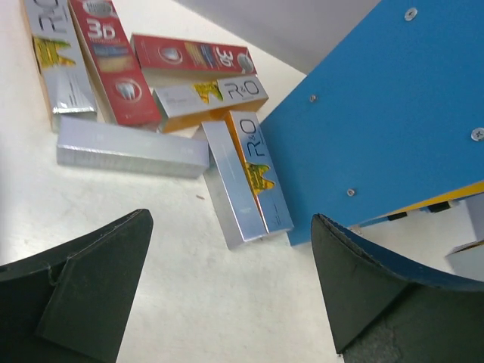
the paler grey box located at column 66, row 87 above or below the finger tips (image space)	above
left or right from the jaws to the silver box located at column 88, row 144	left
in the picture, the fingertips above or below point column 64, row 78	below
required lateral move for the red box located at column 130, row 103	left
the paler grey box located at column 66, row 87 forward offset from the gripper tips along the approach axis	8.1in
